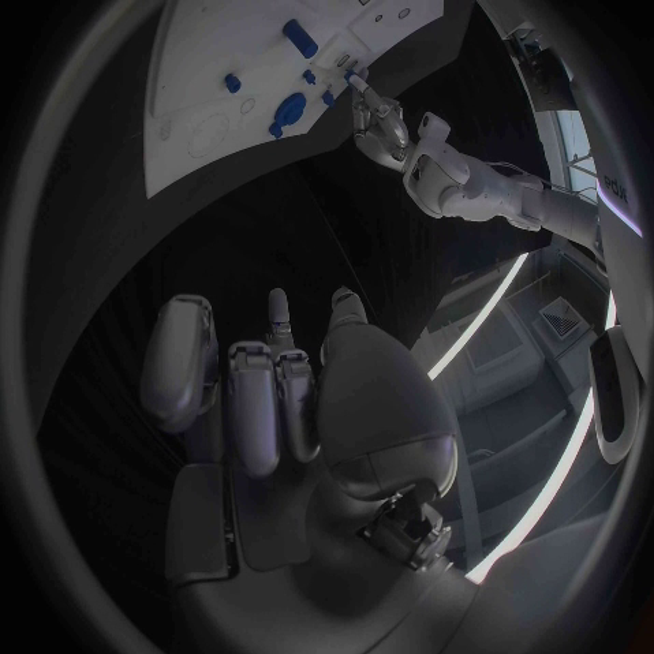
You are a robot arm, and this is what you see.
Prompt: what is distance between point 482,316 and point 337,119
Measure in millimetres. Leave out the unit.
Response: 1921

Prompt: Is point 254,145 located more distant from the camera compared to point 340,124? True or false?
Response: false

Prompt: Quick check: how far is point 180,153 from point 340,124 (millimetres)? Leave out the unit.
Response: 472

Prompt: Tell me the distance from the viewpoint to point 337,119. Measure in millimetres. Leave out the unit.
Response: 372

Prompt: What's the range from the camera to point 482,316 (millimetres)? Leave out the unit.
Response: 1476

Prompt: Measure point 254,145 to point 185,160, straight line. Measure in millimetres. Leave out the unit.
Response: 142

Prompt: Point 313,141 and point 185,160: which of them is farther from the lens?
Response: point 313,141

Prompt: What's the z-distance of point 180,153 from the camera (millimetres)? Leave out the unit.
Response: 133

